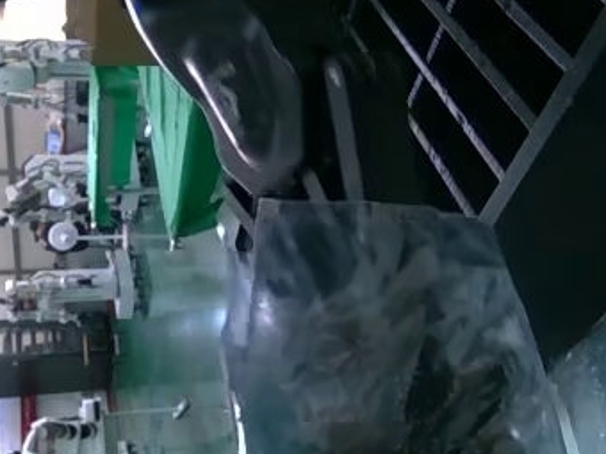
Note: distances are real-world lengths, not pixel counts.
Please give distance of the spot at <27, 134> from the spot at <207, 401>. Answer in a sentence.
The direct distance between the spot at <27, 134> and the spot at <207, 401> works out to 12.7 ft.
Checking: how far is the spot at <407, 27> from my camera right now? Answer in a sentence.
The spot at <407, 27> appears at a camera distance of 1.9 ft.
For this image, determine the depth of the spot at <95, 401>. Answer in a sentence.
The camera is separated from the spot at <95, 401> by 15.3 ft.
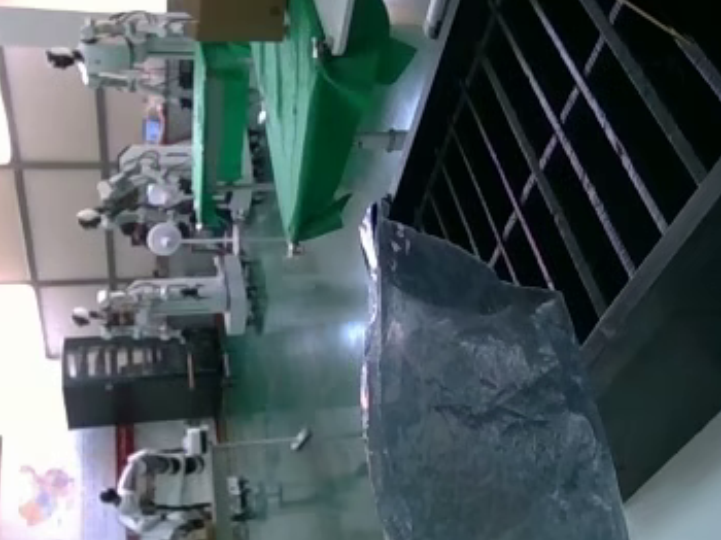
Please give distance of the crate located at <711, 186> from the spot at <145, 427>. Answer in a sentence.
The direct distance between the crate located at <711, 186> and the spot at <145, 427> works out to 29.4 ft.
Checking: how far is the spot at <71, 299> from my camera right now? Answer in a sentence.
The spot at <71, 299> appears at a camera distance of 28.2 ft.
For this image, determine the depth of the spot at <145, 427>. Answer in a sentence.
The camera is separated from the spot at <145, 427> by 28.9 ft.
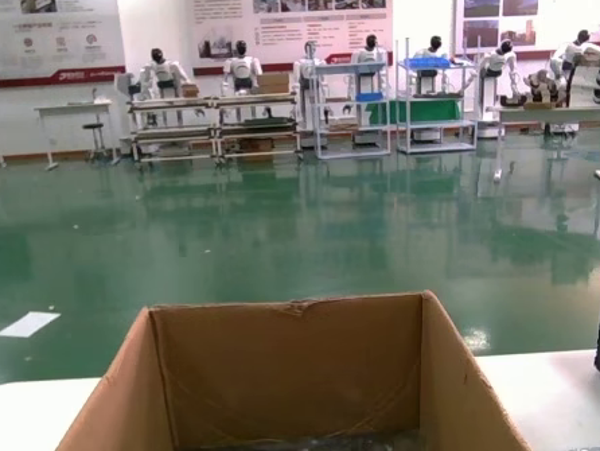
Please give distance of the spot at <187, 220> from the spot at <521, 24>. Answer in a sentence.
The direct distance between the spot at <187, 220> and the spot at <521, 24> works out to 17.8 ft.
Checking: how far is the spot at <560, 39> from my camera right now? Answer in a sentence.
The spot at <560, 39> appears at a camera distance of 23.5 ft.
For this image, determine the depth of the spot at <511, 446>. Answer in a sentence.
The camera is separated from the spot at <511, 446> by 0.9 ft.
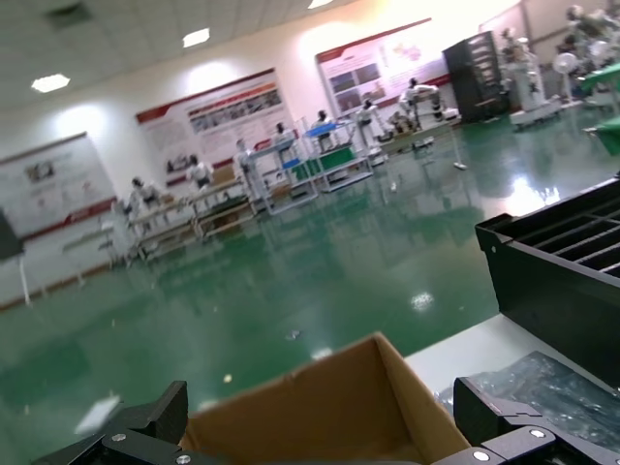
Please give distance of the bag located at <552, 383> from the spot at <222, 266>. Answer in a sentence.
The direct distance between the bag located at <552, 383> and the spot at <222, 266> works out to 14.5 ft.
Checking: how far is the bag located at <552, 383> from my camera right now? Answer in a sentence.
The bag located at <552, 383> appears at a camera distance of 1.5 ft.
For this image, determine the depth of the box located at <329, 408>. Answer in a sentence.
The camera is separated from the box located at <329, 408> by 1.4 ft.
